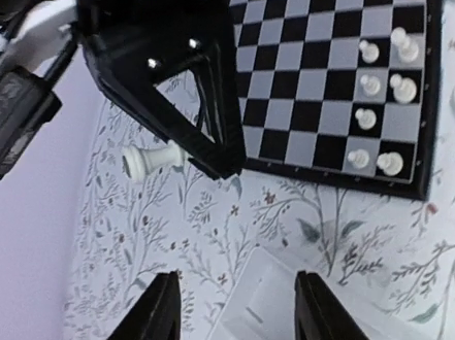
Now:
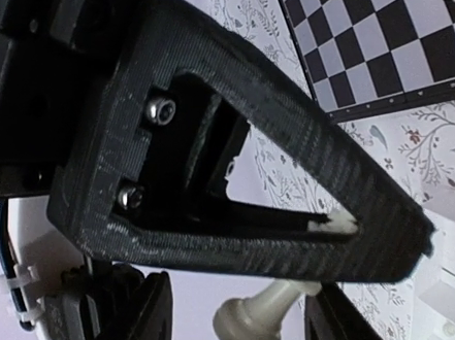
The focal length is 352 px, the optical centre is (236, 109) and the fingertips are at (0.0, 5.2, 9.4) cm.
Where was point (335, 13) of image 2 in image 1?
[260, 83]
